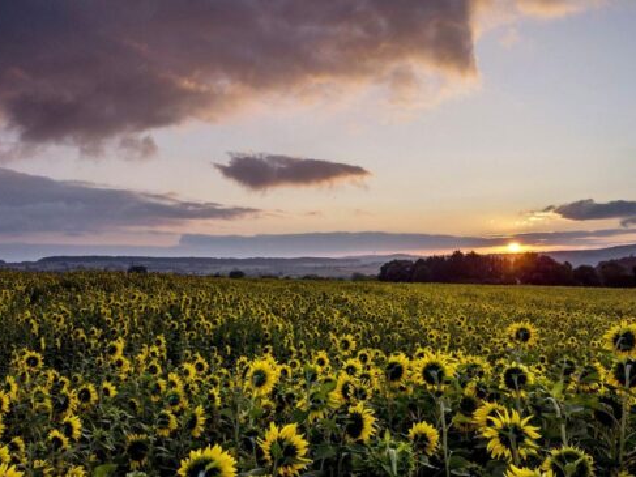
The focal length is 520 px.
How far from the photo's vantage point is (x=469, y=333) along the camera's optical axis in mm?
12358

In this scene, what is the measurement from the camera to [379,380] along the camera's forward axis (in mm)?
4639

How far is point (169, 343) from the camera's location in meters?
11.7

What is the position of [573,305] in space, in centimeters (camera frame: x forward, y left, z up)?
(2807, -1409, -368)

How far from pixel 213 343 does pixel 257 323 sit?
4.37 feet

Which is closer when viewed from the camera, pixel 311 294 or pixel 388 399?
pixel 388 399

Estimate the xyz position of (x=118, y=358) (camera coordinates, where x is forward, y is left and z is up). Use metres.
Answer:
(7.02, 2.69, -1.62)

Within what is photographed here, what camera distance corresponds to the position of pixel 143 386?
5.81 m

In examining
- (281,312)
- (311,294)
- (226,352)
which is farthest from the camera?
(311,294)

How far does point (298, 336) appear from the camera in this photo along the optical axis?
488 inches

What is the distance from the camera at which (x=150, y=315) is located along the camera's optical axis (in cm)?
1370

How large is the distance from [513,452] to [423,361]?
889 mm

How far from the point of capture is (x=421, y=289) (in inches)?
1424

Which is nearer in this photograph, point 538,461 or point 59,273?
point 538,461

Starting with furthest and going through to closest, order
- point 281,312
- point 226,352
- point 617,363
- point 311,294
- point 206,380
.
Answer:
point 311,294, point 281,312, point 226,352, point 206,380, point 617,363

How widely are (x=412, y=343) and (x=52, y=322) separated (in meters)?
8.23

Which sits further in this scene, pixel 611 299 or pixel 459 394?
pixel 611 299

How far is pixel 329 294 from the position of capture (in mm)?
24554

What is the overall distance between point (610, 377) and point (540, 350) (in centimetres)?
746

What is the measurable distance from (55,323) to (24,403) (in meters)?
6.55

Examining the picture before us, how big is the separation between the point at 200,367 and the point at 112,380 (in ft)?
3.62

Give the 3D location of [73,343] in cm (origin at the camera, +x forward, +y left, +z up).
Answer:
(1073, 501, -215)

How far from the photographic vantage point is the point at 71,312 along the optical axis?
42.8ft
